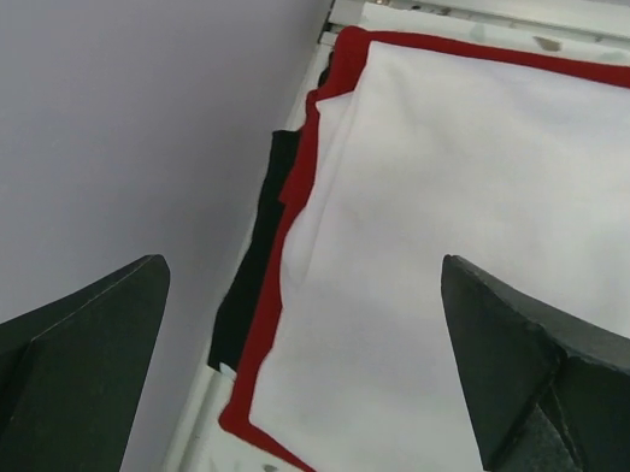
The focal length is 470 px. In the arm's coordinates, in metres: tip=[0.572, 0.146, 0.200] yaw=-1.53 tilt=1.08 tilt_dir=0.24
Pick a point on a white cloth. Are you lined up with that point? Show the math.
White cloth: pixel (559, 182)
Where the gripper would land if lowered vertically: (375, 270)
Gap right in the image ≈ 0.087 m
Gap up in the image ≈ 0.039 m
Image right, in the arm's axes = (cos(yaw), sin(yaw)) = (cos(-1.53), sin(-1.53)) = (0.041, -0.999)
Image up, in the arm's axes = (-sin(yaw), cos(yaw)) = (0.999, 0.041)
Move = gap right × image right + gap up × image up = 0.087 × (0.041, -0.999) + 0.039 × (0.999, 0.041) = (0.043, -0.085) m
New position = tip + move = (0.572, 0.146) + (0.043, -0.085) = (0.615, 0.061) m
Distance to move = √(0.043² + (-0.085)²) = 0.095 m
Lined up (within 0.02 m)? 0.095 ≥ 0.02, so no
